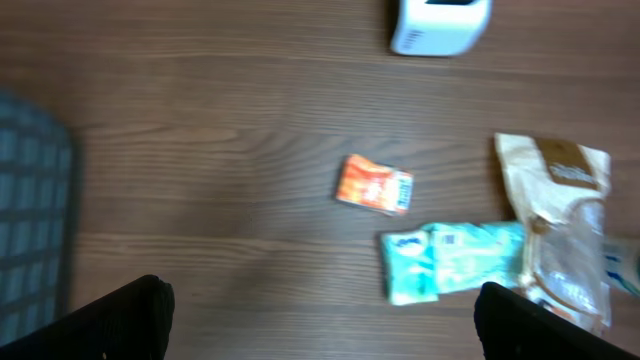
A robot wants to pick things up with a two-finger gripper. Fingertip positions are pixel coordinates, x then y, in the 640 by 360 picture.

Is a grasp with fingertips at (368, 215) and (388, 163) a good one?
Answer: Yes

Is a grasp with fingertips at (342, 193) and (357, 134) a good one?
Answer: No

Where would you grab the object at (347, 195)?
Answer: [[363, 216], [379, 157]]

